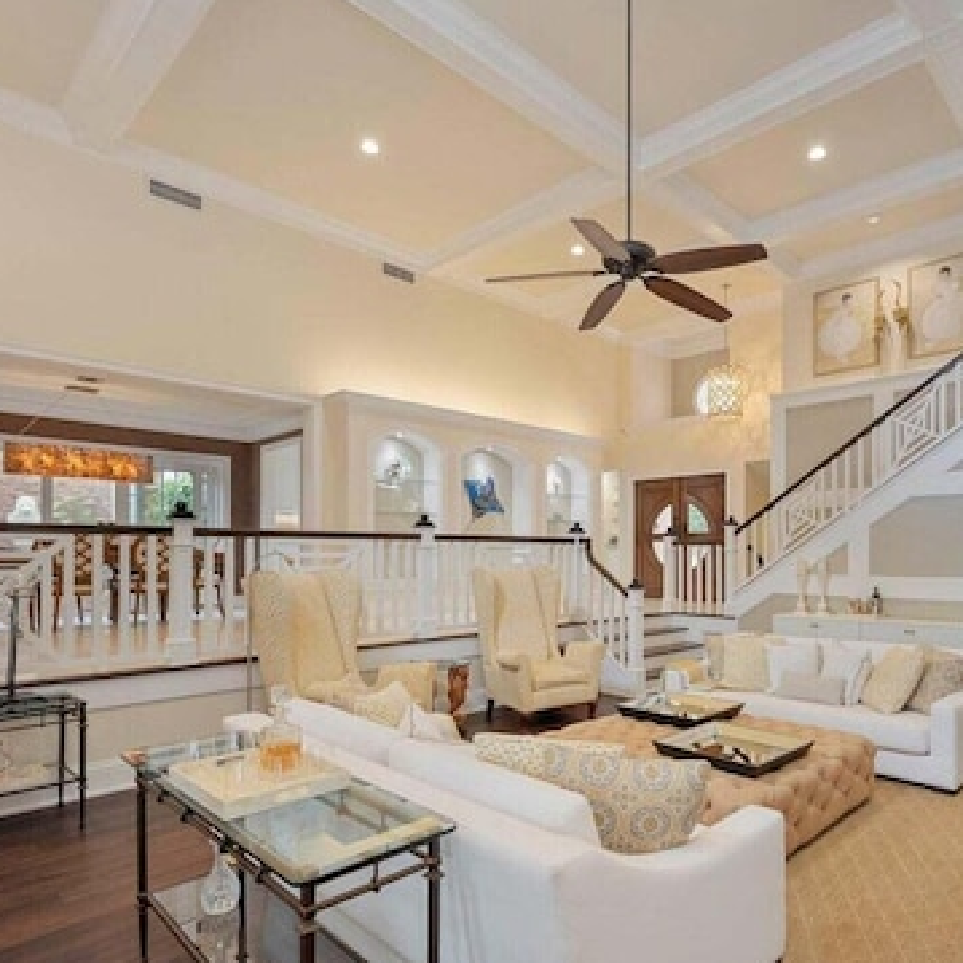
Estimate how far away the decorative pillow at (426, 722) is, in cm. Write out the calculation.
Edge pixels: (399, 721), (464, 741)
Physical size: about 25.8 cm
Apparent size = sqrt((464 - 399)^2 + (741 - 721)^2) = 68 px
Focal length: about 720 px
Distance = focal length * physical size / apparent size = 720 * 25.8 / 68 = 273.2 cm
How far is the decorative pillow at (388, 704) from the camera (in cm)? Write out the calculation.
Edge pixels: (354, 705), (415, 704)
Physical size: about 24.4 cm
Apparent size = sqrt((415 - 354)^2 + (705 - 704)^2) = 61 px
Distance = focal length * physical size / apparent size = 720 * 24.4 / 61 = 288.0 cm
